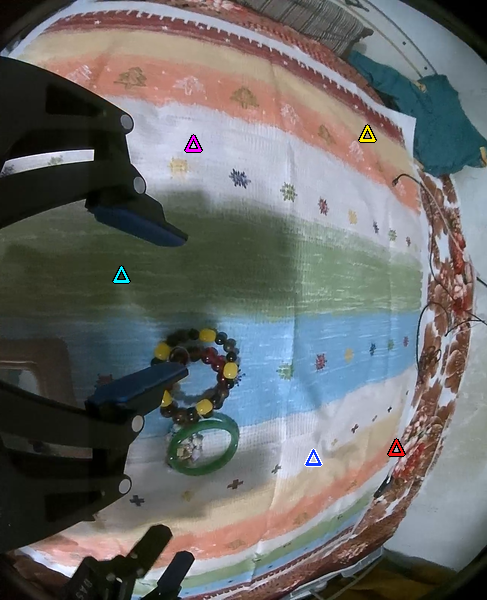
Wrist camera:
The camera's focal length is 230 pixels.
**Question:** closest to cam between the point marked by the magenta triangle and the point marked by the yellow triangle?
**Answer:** the point marked by the magenta triangle

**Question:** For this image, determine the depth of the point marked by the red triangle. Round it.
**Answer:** 42 cm

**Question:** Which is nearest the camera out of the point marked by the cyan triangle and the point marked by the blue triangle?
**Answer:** the point marked by the cyan triangle

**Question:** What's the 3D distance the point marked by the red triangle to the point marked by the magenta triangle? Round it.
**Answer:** 76 cm

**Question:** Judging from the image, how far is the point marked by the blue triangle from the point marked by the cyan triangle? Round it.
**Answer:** 33 cm

